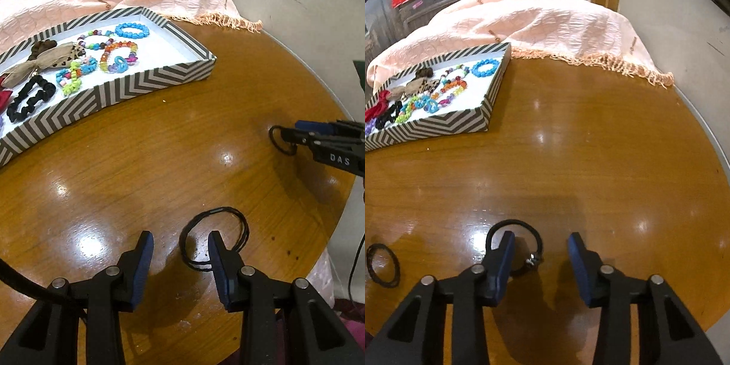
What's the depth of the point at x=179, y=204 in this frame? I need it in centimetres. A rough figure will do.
15 cm

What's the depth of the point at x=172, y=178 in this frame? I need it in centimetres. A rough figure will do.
16 cm

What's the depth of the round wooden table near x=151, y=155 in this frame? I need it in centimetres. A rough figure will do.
16 cm

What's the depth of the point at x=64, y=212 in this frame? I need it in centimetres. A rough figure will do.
13 cm

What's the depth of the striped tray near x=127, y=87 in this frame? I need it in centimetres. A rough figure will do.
16 cm

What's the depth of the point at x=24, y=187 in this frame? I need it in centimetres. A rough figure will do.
13 cm

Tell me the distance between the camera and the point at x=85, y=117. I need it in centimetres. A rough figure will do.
16 cm

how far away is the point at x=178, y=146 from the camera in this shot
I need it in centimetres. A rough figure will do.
17 cm

